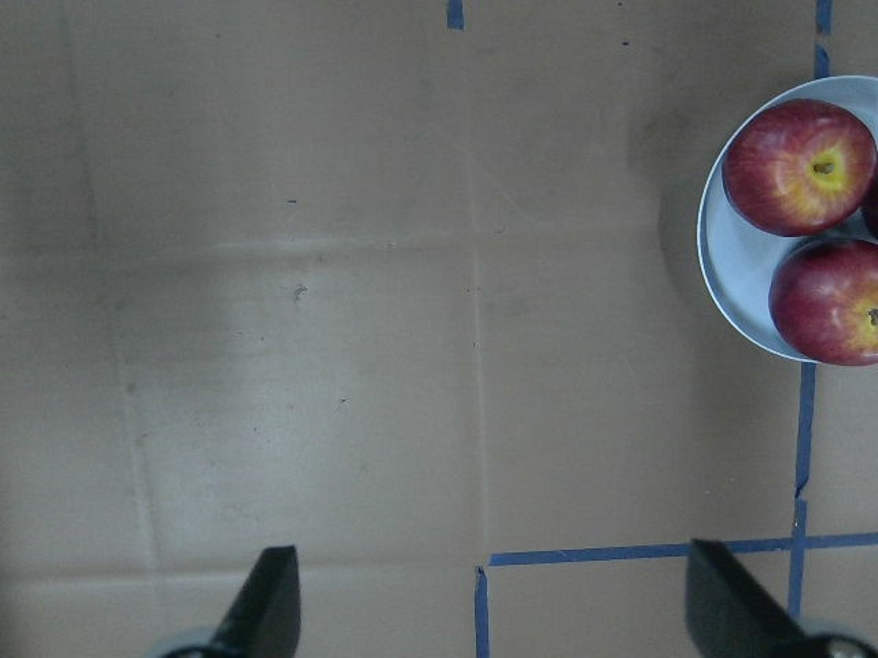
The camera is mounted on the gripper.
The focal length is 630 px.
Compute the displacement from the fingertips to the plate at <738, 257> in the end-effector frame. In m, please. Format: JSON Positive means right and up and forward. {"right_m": 0.188, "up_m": 0.082, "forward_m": 0.278}
